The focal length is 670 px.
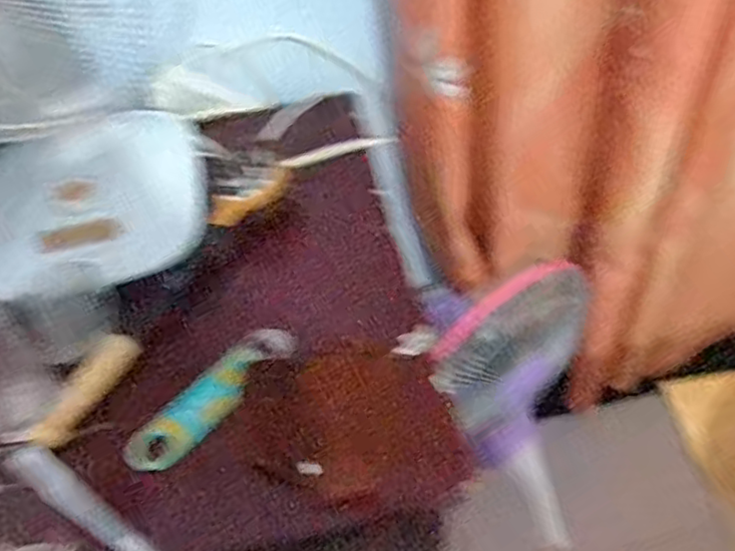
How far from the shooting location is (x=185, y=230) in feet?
2.389

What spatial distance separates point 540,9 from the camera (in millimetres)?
853

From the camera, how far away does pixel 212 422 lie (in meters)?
0.621

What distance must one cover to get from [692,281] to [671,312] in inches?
3.01

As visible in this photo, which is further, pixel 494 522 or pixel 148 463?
pixel 494 522

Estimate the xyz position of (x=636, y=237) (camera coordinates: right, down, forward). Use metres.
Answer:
(0.451, -0.063, 1.125)

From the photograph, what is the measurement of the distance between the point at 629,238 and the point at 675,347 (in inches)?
15.79

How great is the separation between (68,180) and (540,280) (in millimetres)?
813

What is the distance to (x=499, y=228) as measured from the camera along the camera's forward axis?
3.756ft

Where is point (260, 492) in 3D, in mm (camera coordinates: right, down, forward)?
(-169, 341, 1060)

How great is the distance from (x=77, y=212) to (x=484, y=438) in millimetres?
912

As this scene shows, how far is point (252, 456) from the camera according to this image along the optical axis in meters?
1.050

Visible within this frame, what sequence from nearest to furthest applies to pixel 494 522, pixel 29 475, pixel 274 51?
1. pixel 29 475
2. pixel 274 51
3. pixel 494 522

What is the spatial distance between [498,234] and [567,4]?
42.1 cm

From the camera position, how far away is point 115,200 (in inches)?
28.86

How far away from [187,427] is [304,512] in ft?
1.915

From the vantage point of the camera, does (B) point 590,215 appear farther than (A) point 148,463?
Yes

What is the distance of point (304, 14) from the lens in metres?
0.923

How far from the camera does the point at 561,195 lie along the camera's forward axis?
1081mm

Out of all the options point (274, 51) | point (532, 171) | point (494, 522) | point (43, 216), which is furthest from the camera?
point (494, 522)

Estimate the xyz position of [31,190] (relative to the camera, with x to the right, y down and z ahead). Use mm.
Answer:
(-359, -91, 719)

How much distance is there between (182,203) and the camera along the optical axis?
29.36 inches
